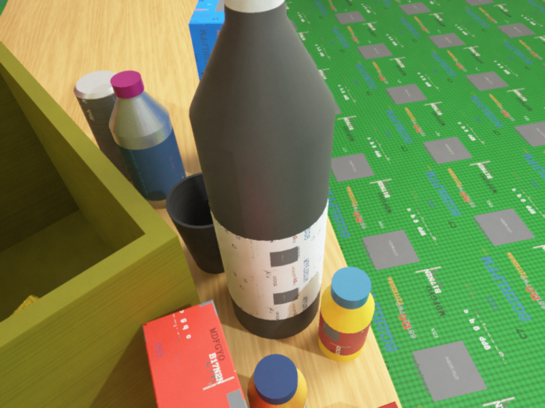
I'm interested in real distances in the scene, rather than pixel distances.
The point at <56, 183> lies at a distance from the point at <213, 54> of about 33 cm.
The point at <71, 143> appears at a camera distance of 26 cm.
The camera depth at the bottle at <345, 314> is 33 cm.
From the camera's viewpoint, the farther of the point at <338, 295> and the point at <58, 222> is the point at <58, 222>.
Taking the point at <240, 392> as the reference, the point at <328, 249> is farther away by 26 cm.
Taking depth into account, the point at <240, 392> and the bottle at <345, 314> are 14 cm apart.
